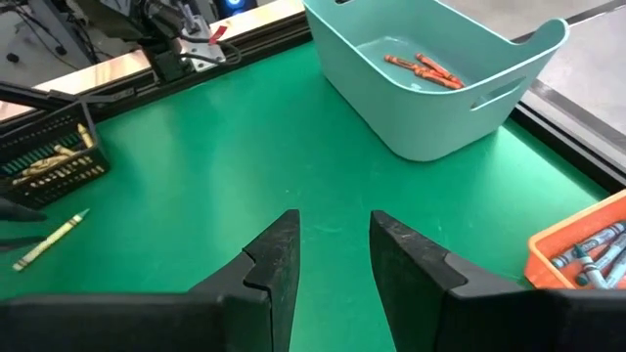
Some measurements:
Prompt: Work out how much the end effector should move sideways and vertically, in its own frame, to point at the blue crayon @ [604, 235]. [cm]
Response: 25.1 centimeters to the right, then 9.3 centimeters down.

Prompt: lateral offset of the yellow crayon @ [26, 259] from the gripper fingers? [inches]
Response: 12.9 inches to the left.

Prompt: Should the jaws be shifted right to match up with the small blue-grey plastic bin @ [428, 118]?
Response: Yep.

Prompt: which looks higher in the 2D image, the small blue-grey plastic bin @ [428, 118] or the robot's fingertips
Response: The small blue-grey plastic bin @ [428, 118].

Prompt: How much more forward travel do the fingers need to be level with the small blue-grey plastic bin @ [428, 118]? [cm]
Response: Roughly 19.4 centimeters.

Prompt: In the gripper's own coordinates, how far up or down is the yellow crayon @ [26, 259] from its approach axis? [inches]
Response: 6.3 inches down.

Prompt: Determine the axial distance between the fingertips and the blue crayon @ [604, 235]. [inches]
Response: Roughly 5.8 inches.

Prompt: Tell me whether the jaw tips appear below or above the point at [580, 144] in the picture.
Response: Below.

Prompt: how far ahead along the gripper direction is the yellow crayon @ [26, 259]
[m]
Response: Roughly 0.202 meters.

